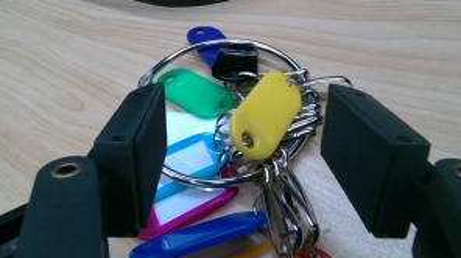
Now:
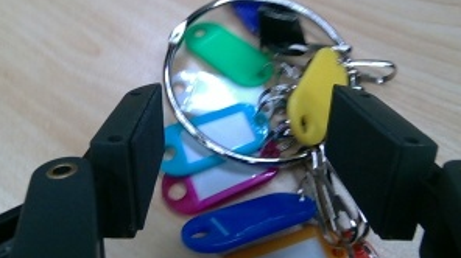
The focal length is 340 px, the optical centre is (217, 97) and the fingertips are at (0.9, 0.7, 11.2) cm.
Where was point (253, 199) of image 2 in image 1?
[211, 220]
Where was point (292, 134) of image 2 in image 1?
[242, 152]
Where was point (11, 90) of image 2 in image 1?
[8, 148]
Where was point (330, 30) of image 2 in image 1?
[289, 59]
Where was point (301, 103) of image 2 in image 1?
[243, 120]
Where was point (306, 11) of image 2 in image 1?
[266, 47]
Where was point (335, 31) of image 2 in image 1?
[293, 59]
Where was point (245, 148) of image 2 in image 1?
[204, 172]
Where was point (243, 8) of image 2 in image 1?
[208, 52]
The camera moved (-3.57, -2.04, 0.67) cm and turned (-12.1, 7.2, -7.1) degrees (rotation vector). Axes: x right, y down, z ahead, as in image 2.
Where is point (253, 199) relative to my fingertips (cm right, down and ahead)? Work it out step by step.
In image 1: (211, 220)
Lens distortion: small
Corrected for the turn = (211, 220) rotated by (12.1, -7.2, 7.1) degrees = (159, 140)
Shift in x = 159 - 253 = -94 px
Pixels from centre = 159 - 217 = -58 px
Depth = (focal length · move right - pixels from centre · move ahead) / shift = (340 · (-3.57) - (-58) · 0.67) / (-94) = (-1213.8 - (-38.86)) / (-94) = -1174.94 / (-94) = 12.5 cm
Right of the camera = (x - centre x) · depth / focal length = (253 - 217) · 12.5 / 340 = 1.3 cm
Down from the camera = (y - centre y) · depth / focal length = (199 - 97) · 12.5 / 340 = 3.8 cm
From the fingertips = (right, down, depth) - fingertips = (1.3, 3.8, 12.5) - (0.9, 0.7, 11.2) = (0.4, 3.1, 1.3) cm
Is that point where the fingertips would close? no
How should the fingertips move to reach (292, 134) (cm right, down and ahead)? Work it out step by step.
In image 1: (242, 152)
Lens distortion: small
Corrected for the turn = (242, 152) rotated by (12.1, -7.2, 7.1) degrees = (197, 80)
Shift in x = 197 - 292 = -95 px
Pixels from centre = 197 - 217 = -20 px
Depth = (focal length · move right - pixels from centre · move ahead) / shift = (340 · (-3.57) - (-20) · 0.67) / (-95) = (-1213.8 - (-13.4)) / (-95) = -1200.4 / (-95) = 12.6 cm
Right of the camera = (x - centre x) · depth / focal length = (292 - 217) · 12.6 / 340 = 2.8 cm
Down from the camera = (y - centre y) · depth / focal length = (134 - 97) · 12.6 / 340 = 1.4 cm
From the fingertips = (right, down, depth) - fingertips = (2.8, 1.4, 12.6) - (0.9, 0.7, 11.2) = (1.9, 0.7, 1.4) cm
Is that point where the fingertips would close? maybe
